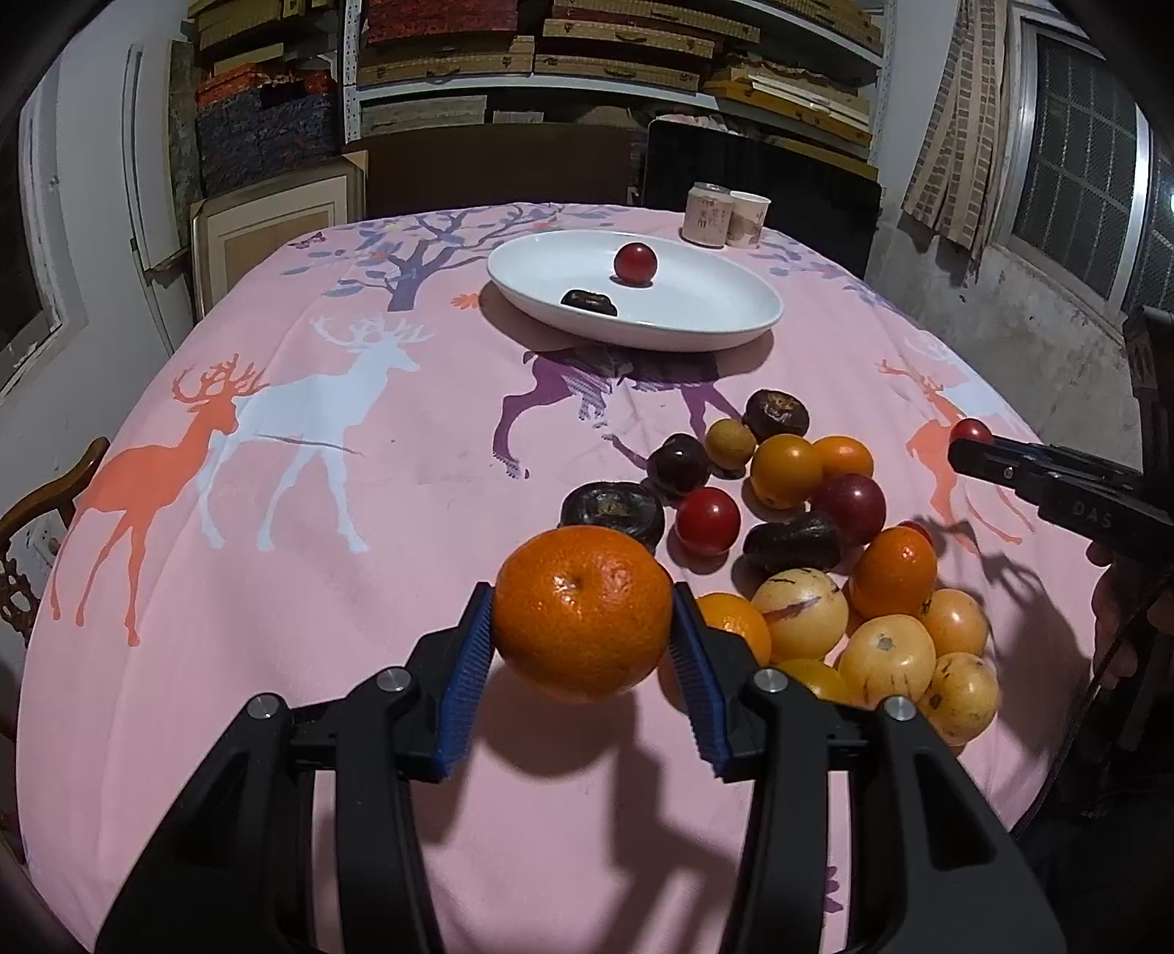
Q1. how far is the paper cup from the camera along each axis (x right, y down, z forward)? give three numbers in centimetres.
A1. 24.8, -39.8, 52.8

